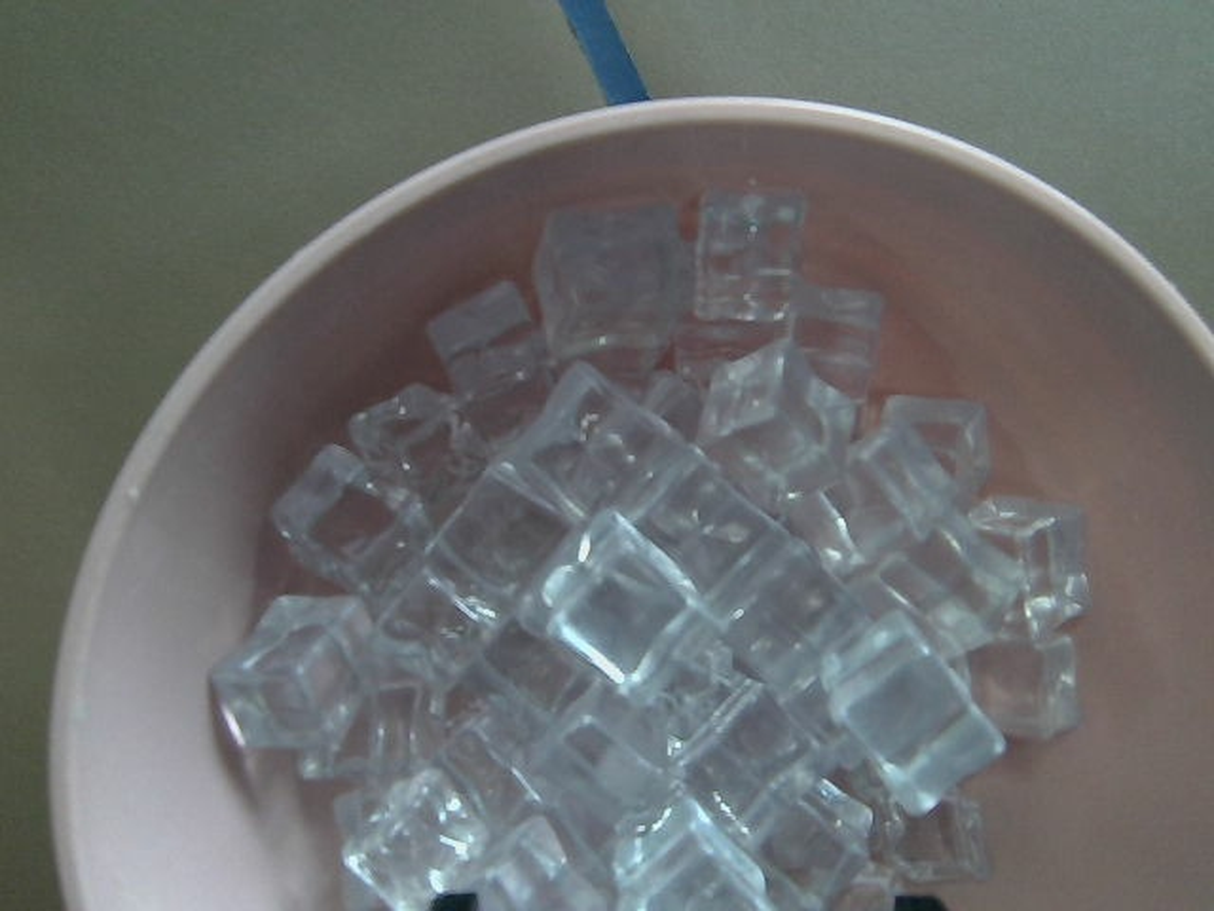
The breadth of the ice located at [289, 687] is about 1.1 in.
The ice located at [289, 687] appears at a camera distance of 6.3 in.
